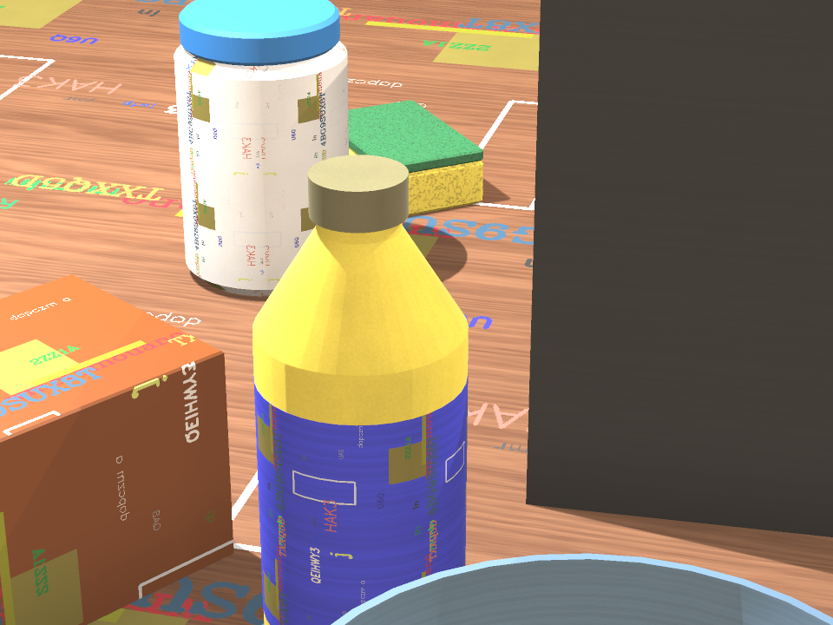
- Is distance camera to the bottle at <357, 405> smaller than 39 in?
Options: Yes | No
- Yes
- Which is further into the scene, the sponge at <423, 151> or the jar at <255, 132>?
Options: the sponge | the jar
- the sponge
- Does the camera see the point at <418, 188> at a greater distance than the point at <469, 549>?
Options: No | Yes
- Yes
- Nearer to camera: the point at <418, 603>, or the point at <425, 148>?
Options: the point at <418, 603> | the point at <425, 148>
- the point at <418, 603>
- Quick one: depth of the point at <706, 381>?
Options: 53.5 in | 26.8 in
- 26.8 in
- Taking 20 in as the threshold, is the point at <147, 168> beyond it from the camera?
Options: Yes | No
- Yes
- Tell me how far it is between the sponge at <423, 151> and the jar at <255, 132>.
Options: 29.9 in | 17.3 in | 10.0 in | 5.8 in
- 5.8 in
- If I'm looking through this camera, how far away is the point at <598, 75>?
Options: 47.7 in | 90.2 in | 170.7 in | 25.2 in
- 25.2 in
